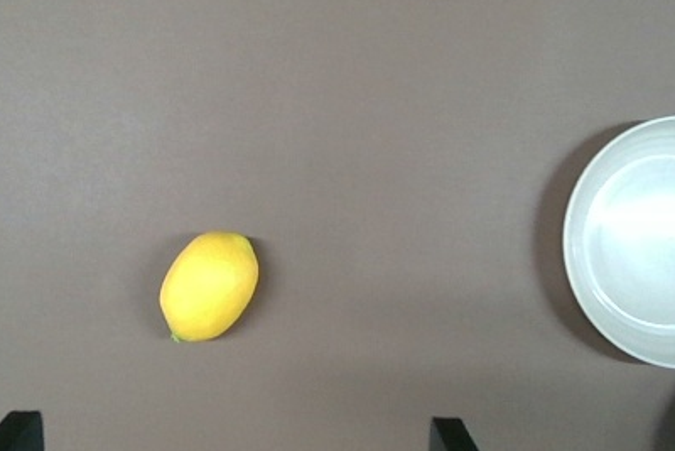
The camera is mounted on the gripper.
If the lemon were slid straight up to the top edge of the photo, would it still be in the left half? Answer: yes
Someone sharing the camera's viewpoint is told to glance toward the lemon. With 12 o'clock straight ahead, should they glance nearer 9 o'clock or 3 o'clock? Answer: 9 o'clock
